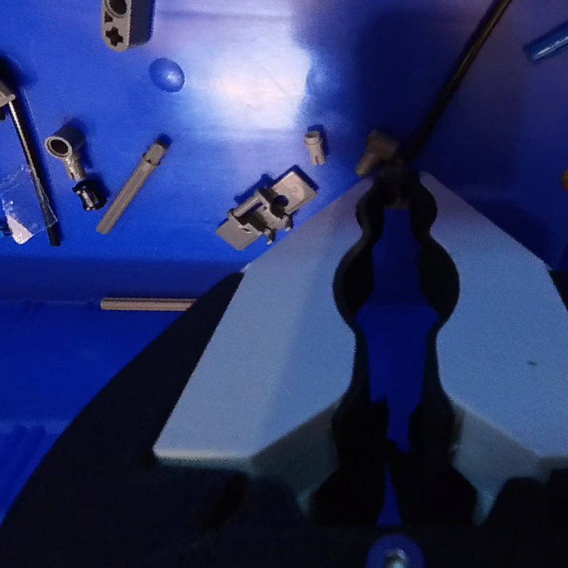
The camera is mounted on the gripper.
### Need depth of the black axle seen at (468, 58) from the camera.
12 cm

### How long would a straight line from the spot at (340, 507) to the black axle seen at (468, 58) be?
13 cm

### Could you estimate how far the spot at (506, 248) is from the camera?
9 cm

